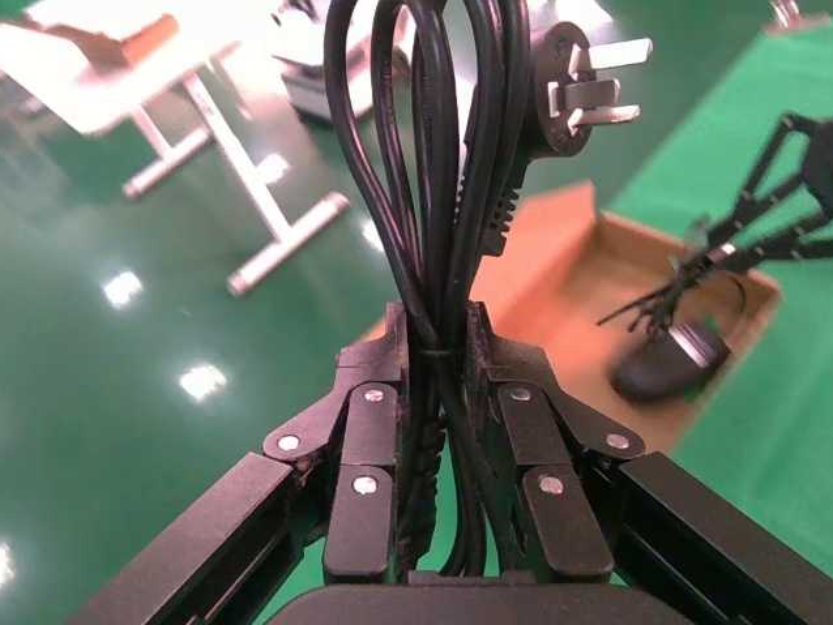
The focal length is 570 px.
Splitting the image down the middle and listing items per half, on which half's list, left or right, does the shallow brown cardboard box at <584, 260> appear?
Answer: Right.
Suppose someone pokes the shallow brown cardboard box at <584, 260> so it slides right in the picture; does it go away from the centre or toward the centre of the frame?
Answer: Away from the centre.
